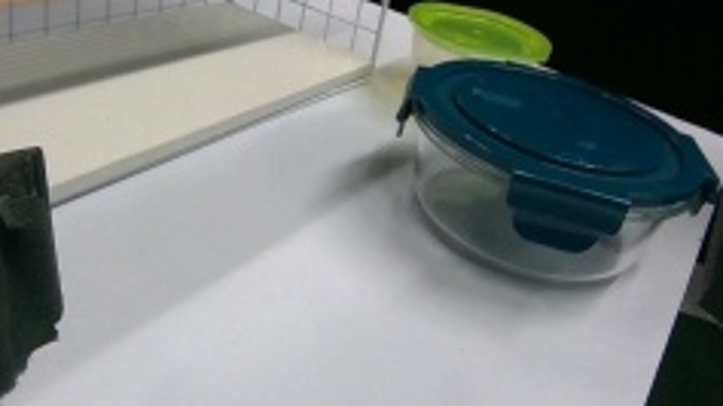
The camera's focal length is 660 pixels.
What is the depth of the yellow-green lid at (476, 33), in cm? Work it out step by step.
Real span ≈ 10.0 cm
Edges: (413, 21), (551, 48)
Span in pixels = √((551 − 413)² + (48 − 21)²) = 141 px
Depth = focal length × real span / span in pixels = 660 × 10.0 / 141 = 46.8 cm
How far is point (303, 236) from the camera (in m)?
0.326
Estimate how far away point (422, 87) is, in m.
0.352
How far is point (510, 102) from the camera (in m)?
0.353
